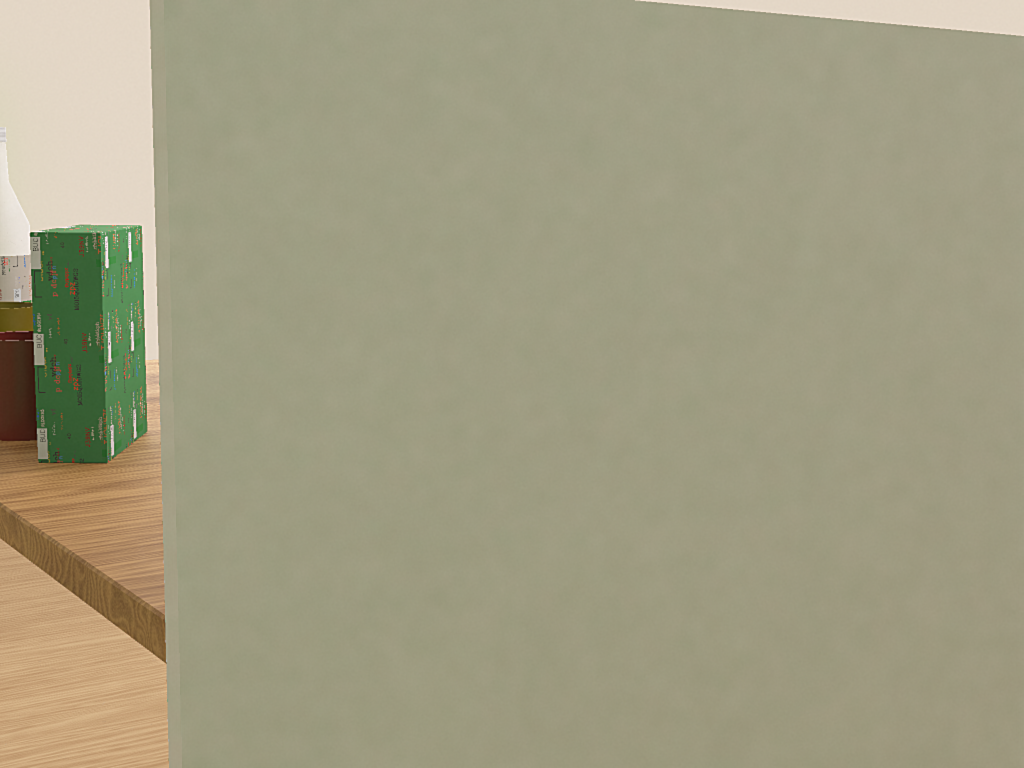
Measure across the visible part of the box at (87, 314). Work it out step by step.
Physical span ≈ 20.8 cm
Opposite edges: (85, 225), (92, 462)
Span in the image = √((92 - 85)² + (462 - 225)²) = 237 px
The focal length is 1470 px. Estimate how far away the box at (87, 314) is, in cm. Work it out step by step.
Depth = focal length · physical span / span in the image = 1470 · 20.8 / 237 = 129.0 cm
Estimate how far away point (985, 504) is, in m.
1.213
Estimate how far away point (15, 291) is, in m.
1.752
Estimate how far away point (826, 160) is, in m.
1.057
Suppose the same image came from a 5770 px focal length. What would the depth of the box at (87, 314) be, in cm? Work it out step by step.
Depth = focal length · physical span / span in the image = 5770 · 20.8 / 237 = 506.4 cm
